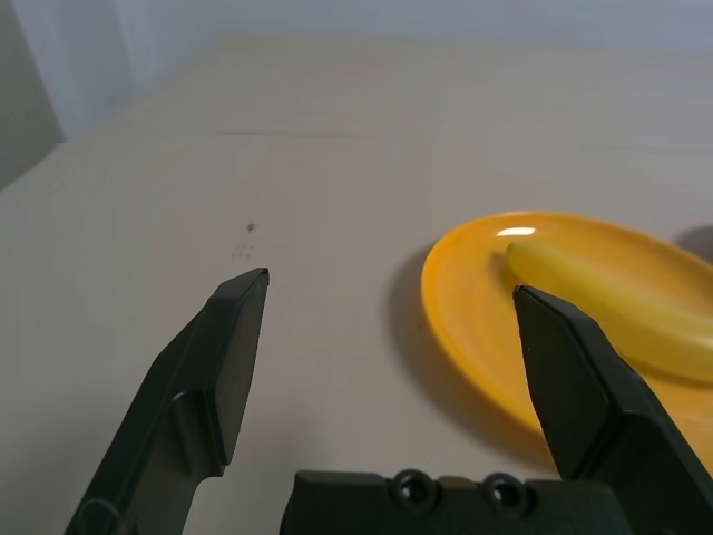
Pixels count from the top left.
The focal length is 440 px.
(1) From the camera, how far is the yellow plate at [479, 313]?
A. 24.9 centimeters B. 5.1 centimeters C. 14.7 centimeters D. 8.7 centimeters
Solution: A. 24.9 centimeters
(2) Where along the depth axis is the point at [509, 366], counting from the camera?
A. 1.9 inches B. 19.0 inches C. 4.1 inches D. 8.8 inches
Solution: D. 8.8 inches
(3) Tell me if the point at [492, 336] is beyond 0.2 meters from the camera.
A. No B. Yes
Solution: B. Yes
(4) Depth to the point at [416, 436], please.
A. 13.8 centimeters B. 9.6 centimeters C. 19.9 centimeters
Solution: C. 19.9 centimeters
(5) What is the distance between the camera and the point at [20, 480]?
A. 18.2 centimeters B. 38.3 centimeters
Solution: A. 18.2 centimeters
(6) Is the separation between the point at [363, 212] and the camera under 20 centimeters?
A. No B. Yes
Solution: A. No
